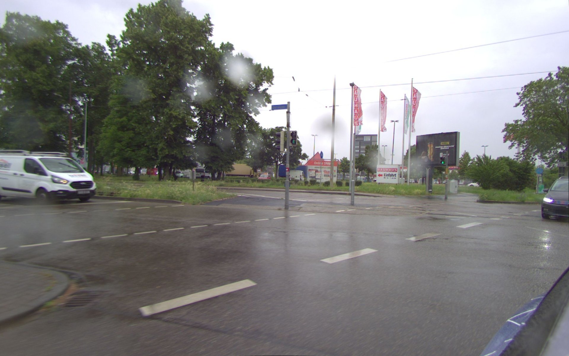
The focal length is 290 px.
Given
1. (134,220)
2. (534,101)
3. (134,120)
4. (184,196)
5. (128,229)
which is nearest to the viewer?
(128,229)

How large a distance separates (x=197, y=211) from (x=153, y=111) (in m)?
32.7

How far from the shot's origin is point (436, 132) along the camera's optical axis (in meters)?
26.2

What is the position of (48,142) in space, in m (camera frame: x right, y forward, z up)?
(-40.06, 50.73, 5.38)

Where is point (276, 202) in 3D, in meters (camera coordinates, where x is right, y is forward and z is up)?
(-0.20, 14.09, -1.28)

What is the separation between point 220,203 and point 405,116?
32.4 metres

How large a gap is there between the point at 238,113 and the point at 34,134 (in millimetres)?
32342

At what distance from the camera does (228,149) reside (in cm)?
4155

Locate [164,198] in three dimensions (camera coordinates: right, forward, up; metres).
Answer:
(-5.44, 13.82, -1.07)

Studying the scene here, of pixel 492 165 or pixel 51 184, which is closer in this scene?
pixel 51 184

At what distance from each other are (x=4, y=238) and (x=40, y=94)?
162 ft

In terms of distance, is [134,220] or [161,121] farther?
[161,121]

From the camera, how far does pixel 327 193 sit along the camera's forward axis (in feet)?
76.1

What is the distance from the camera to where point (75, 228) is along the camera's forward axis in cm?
754

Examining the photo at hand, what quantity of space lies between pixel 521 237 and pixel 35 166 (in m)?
16.6

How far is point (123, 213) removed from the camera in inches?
394

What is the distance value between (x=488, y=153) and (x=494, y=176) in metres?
3.67

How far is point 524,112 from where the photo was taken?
34.1 metres

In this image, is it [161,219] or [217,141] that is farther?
[217,141]

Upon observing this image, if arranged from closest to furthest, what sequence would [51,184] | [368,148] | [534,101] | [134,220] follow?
[134,220]
[51,184]
[534,101]
[368,148]

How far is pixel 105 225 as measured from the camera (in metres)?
7.99

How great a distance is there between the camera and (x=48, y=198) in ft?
38.8

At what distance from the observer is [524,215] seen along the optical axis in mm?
11652
